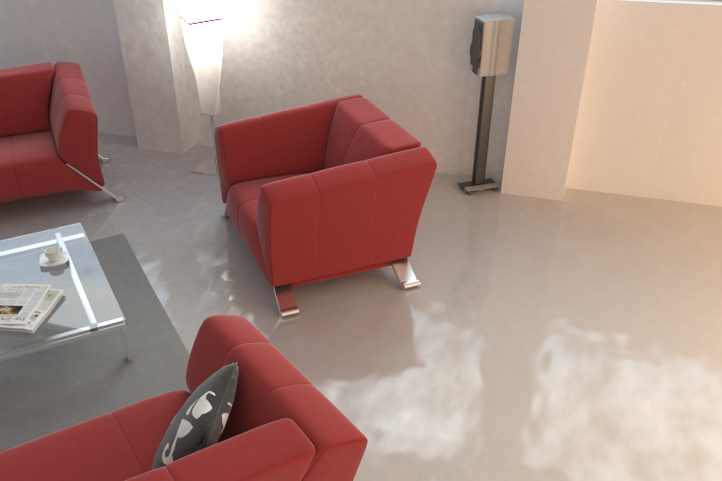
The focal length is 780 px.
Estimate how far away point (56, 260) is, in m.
4.093
